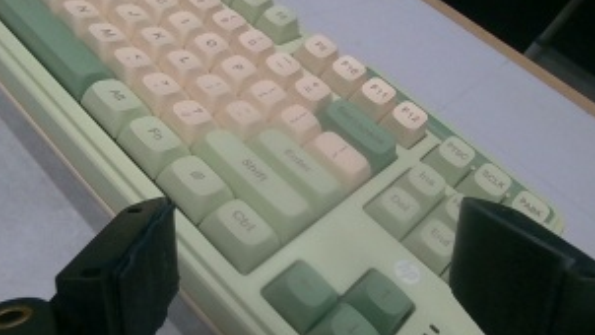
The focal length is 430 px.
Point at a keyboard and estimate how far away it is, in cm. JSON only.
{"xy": [203, 105], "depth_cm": 17.4}
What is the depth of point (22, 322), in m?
0.066
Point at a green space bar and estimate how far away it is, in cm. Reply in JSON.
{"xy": [60, 50], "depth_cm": 16.7}
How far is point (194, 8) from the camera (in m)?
0.209
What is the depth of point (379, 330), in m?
0.134
